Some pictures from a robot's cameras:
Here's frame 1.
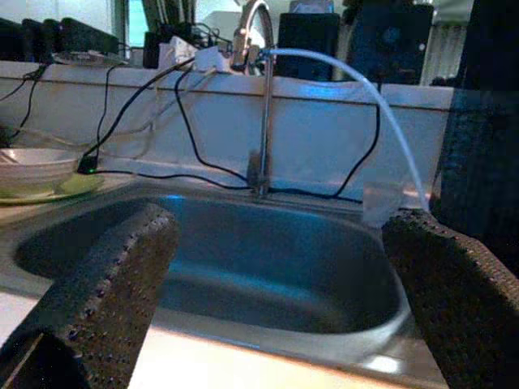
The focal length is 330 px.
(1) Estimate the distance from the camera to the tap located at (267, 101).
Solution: Around 0.604 m
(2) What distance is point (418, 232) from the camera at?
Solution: Around 0.085 m
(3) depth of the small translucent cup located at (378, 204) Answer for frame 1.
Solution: Around 0.531 m
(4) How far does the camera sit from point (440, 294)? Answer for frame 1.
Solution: Around 0.077 m
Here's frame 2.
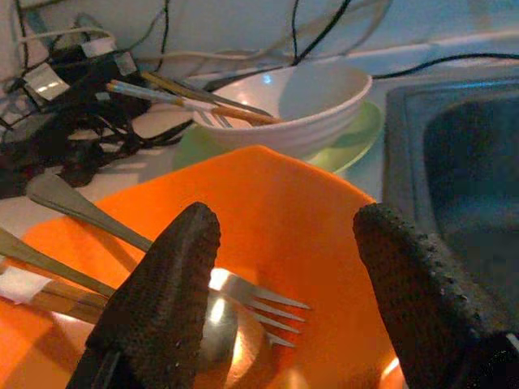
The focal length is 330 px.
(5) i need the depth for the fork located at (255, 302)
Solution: Around 0.170 m
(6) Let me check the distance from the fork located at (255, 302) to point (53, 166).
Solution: Around 0.330 m
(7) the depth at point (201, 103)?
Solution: Around 0.306 m
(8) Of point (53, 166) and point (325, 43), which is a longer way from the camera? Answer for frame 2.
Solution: Point (325, 43)
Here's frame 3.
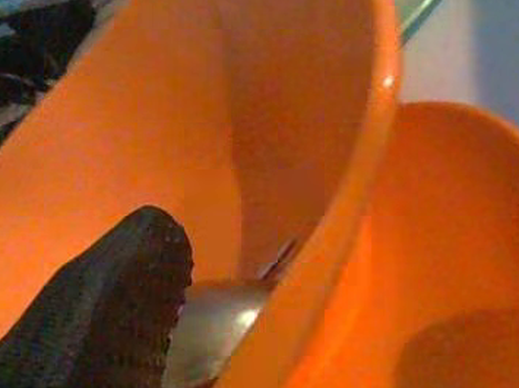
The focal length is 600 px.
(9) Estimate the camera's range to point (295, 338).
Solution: Around 0.081 m
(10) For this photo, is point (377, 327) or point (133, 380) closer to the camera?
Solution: Point (133, 380)
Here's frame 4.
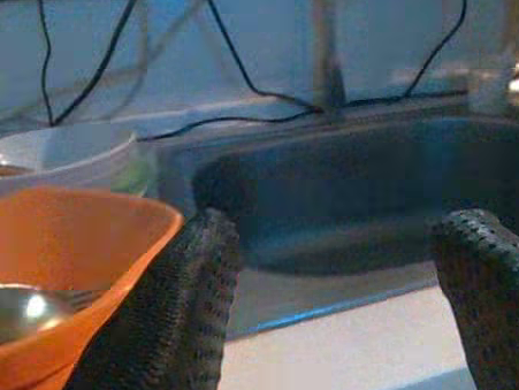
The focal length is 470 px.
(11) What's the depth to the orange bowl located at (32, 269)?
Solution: Around 0.324 m
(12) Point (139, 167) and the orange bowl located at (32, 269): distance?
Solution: Around 0.231 m
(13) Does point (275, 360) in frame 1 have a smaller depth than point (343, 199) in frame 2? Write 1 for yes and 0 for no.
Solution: 0
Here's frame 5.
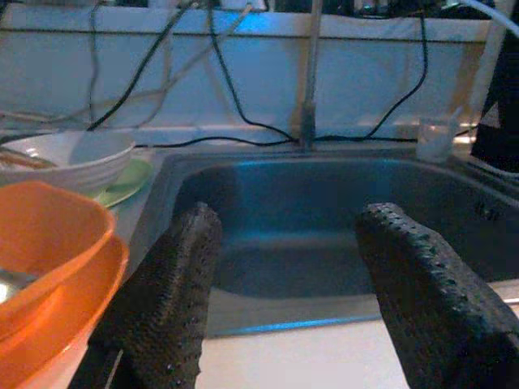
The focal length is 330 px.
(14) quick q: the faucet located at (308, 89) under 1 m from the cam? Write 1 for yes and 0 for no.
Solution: 1
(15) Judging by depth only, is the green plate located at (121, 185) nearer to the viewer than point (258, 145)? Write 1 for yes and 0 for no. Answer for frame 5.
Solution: 1
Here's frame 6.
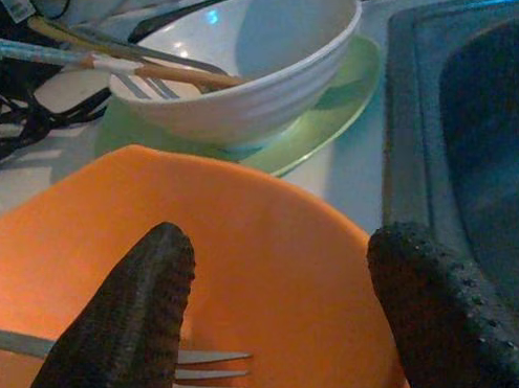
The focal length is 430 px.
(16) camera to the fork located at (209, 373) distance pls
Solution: Around 0.153 m
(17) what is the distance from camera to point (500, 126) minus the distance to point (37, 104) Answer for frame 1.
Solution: Around -0.434 m
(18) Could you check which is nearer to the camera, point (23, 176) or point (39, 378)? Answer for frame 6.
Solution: Point (39, 378)
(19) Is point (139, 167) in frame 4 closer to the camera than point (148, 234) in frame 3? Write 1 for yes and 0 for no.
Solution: 0
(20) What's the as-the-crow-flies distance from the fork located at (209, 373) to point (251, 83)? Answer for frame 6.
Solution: Around 0.132 m
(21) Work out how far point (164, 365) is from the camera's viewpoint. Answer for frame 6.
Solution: Around 0.078 m
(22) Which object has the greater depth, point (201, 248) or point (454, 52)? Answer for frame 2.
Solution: Point (454, 52)
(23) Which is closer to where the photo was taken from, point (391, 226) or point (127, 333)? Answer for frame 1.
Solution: Point (127, 333)
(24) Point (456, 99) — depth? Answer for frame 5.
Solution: Around 0.681 m
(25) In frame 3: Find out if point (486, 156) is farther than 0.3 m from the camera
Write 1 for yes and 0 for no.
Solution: 0
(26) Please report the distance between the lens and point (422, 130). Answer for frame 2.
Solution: Around 0.334 m
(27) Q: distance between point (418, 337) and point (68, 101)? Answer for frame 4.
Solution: Around 0.551 m
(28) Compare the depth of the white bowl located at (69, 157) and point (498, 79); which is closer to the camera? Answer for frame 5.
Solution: The white bowl located at (69, 157)
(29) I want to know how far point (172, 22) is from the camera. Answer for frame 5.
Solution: Around 0.528 m
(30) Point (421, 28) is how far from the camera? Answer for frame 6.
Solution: Around 0.363 m
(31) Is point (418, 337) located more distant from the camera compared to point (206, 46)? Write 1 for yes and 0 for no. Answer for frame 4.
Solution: 0
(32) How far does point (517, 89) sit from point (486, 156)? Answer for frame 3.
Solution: Around 0.063 m
